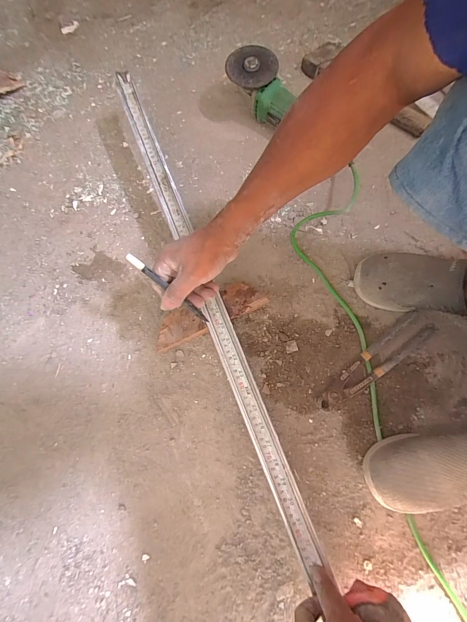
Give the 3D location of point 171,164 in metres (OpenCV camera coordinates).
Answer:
(-0.126, -0.299, 0.597)

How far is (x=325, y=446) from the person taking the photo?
1.463ft

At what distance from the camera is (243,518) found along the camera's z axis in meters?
0.42

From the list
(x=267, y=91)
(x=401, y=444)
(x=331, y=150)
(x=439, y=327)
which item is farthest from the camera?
(x=267, y=91)

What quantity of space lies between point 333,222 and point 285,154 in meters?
0.27

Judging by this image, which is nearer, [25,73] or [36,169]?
[36,169]

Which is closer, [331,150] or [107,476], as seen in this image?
[331,150]

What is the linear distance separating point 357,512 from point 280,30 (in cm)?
97.8

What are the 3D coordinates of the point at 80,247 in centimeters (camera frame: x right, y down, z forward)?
(-28.8, -12.0, 55.1)

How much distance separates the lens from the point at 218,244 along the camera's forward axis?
0.34m

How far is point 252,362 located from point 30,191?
0.56 metres

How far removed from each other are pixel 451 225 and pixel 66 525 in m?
0.60

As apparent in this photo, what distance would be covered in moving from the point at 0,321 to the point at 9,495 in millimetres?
281

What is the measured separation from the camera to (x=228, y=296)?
1.543ft

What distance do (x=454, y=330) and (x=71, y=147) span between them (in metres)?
0.81

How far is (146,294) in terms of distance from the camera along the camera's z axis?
20.32 inches

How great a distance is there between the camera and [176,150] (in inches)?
23.92

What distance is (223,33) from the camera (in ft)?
2.24

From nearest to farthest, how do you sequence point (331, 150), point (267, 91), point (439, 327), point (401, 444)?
1. point (331, 150)
2. point (401, 444)
3. point (439, 327)
4. point (267, 91)

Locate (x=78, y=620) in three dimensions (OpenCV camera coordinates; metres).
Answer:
(-0.208, 0.414, 0.391)

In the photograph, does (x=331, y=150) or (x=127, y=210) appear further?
(x=127, y=210)

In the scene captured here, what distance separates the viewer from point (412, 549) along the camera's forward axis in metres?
0.41

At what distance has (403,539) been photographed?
41.5 centimetres
